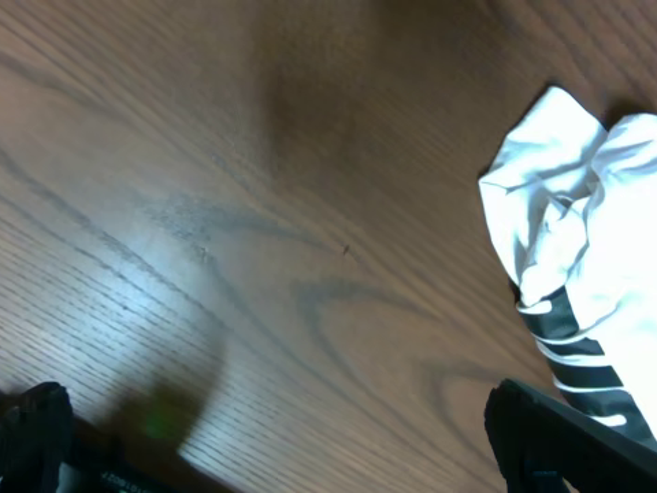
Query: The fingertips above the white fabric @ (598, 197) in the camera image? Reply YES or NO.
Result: NO
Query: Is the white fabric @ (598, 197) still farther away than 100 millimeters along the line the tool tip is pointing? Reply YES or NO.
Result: YES
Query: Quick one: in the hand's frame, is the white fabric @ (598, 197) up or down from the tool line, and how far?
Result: 27 millimeters down
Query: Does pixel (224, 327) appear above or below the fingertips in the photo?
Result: above
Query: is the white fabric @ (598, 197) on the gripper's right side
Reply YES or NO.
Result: YES
